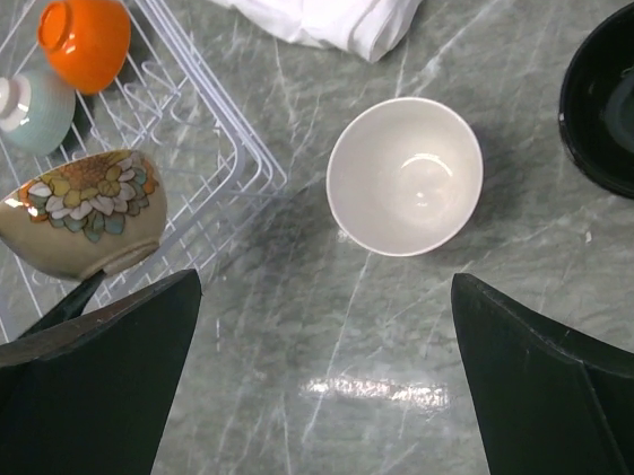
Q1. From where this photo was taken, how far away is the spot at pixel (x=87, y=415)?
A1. Estimated at 8.9 cm.

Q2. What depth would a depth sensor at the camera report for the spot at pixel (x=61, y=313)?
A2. Depth: 28.6 cm.

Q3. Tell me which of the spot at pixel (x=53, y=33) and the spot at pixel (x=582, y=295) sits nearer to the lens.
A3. The spot at pixel (x=582, y=295) is nearer.

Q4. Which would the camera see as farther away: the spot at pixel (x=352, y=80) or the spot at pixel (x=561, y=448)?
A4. The spot at pixel (x=352, y=80) lies farther out.

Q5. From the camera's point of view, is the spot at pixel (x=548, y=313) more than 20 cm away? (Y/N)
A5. Y

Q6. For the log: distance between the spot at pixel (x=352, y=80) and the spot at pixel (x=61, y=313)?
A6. 29.8 cm or so.

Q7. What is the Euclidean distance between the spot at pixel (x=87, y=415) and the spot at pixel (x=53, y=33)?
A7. Approximately 54.1 cm.

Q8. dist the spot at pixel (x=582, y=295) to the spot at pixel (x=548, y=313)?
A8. It comes to 2.7 cm.

